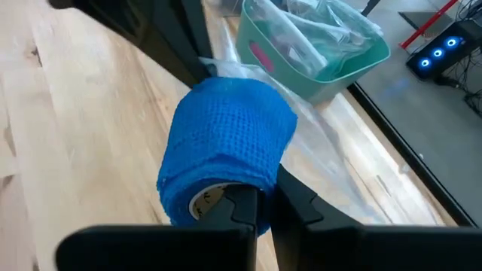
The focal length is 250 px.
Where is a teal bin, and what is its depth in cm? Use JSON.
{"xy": [317, 90], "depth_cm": 35.9}
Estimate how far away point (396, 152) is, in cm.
48.7
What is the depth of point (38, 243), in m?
0.24
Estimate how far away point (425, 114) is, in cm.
203.2
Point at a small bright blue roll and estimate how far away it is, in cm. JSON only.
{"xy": [233, 127], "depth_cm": 9.1}
